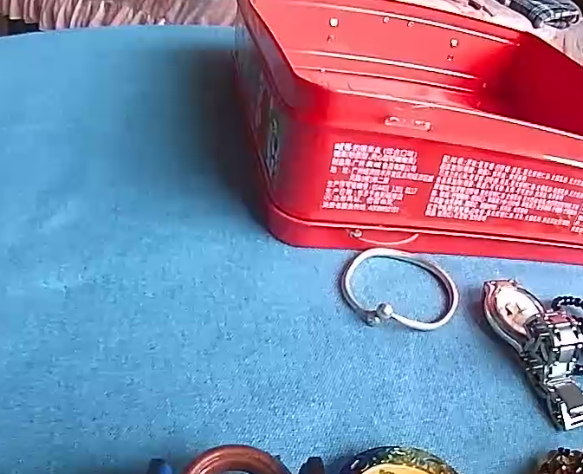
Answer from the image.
* **relative depth the spot at <333, 255> wrt the spot at <313, 100>:** 4 centimetres
* **the spot at <71, 389> compared to the spot at <270, 275>, nearer:** the spot at <71, 389>
* **camera-to-spot at <441, 198> distance:** 21 centimetres
* **depth of the spot at <244, 246>:** 21 centimetres
* **the spot at <509, 384> distance from viewpoint:** 18 centimetres
* **distance between the spot at <71, 389> and the spot at <270, 275>:** 9 centimetres
